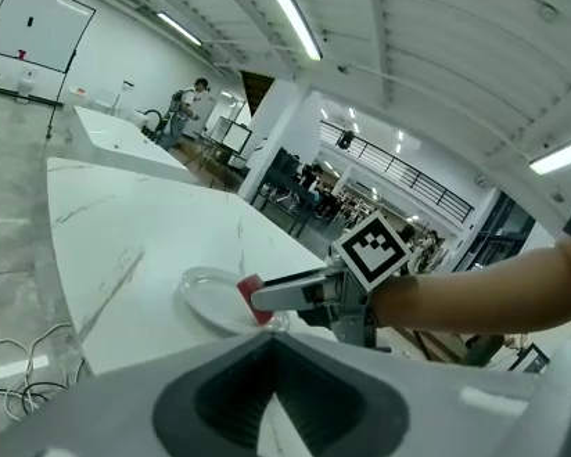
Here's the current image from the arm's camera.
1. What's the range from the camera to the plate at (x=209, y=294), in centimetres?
28.8 centimetres.
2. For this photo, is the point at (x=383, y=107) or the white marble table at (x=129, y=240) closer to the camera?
The white marble table at (x=129, y=240).
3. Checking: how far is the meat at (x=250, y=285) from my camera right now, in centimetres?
26.6 centimetres.
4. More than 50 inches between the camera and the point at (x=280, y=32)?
Yes.
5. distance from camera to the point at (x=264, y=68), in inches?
158.8 inches.
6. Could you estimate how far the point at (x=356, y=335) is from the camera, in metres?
0.236 metres.
